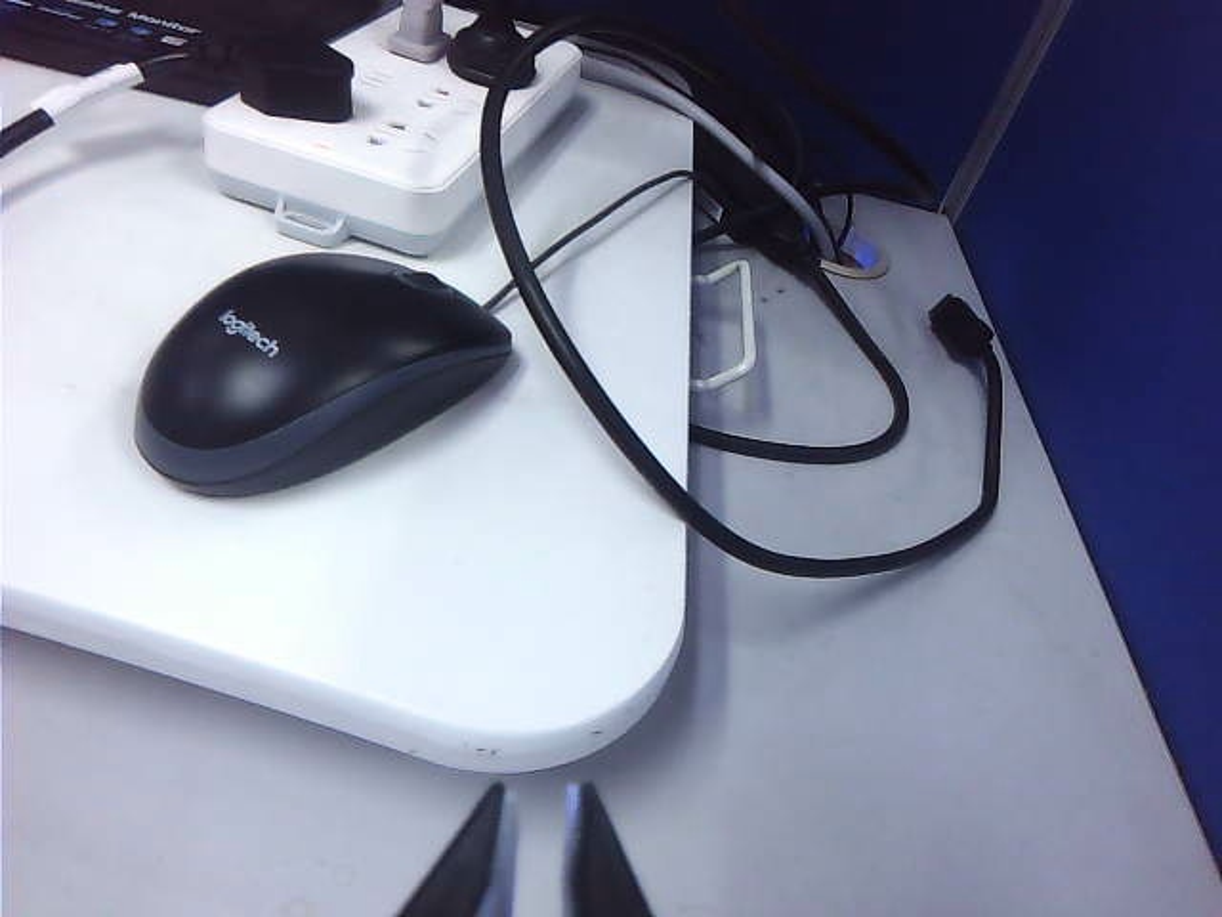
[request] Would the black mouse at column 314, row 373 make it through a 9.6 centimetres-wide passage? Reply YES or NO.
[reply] YES
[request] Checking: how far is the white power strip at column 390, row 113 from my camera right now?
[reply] about 33.2 centimetres
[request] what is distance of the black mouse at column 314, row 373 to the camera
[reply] about 21.6 centimetres
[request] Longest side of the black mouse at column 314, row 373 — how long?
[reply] about 9.5 centimetres
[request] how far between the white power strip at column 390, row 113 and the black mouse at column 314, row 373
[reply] about 16.0 centimetres
